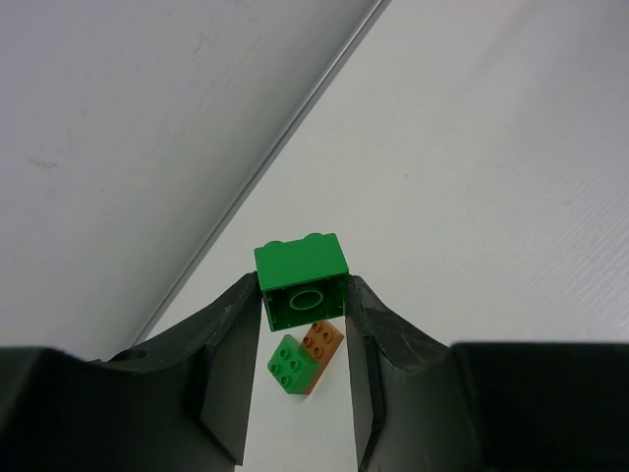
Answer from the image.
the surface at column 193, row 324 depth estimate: 9 cm
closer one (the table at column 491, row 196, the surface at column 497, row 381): The surface at column 497, row 381
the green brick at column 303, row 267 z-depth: 13 cm
